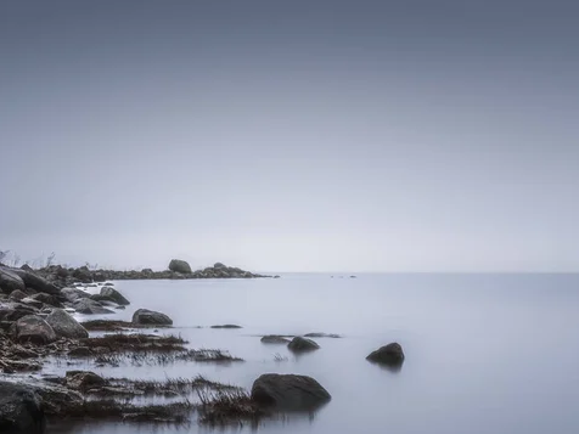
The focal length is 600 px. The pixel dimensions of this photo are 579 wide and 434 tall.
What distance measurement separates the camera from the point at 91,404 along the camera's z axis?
1448 cm

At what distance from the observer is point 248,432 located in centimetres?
1393

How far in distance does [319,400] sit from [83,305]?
30.9 m

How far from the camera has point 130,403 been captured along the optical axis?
15.5 metres

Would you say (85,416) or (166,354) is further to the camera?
(166,354)

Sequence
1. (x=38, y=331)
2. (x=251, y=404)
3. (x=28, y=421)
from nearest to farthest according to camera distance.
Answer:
(x=28, y=421)
(x=251, y=404)
(x=38, y=331)

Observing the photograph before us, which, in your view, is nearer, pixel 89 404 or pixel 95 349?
pixel 89 404

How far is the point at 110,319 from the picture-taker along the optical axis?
39917mm

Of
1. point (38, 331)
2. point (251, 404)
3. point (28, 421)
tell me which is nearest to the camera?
point (28, 421)

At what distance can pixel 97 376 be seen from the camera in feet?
56.3

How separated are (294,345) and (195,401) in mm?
14002

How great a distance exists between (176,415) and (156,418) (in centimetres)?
53

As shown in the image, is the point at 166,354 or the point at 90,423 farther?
the point at 166,354

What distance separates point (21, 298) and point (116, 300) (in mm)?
20575

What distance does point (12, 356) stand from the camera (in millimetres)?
18789

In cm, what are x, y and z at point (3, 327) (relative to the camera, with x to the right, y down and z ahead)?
(-1121, 433, 2327)

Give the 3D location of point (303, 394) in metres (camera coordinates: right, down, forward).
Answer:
(0.40, 5.04, 16.95)

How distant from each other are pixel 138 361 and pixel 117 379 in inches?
200

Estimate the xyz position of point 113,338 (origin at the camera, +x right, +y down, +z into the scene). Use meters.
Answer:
(-8.12, 5.62, 27.52)

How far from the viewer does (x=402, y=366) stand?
26542 millimetres

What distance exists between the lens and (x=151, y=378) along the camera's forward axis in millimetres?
19567

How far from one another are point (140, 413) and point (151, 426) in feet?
2.18

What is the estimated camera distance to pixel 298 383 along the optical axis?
1713 centimetres
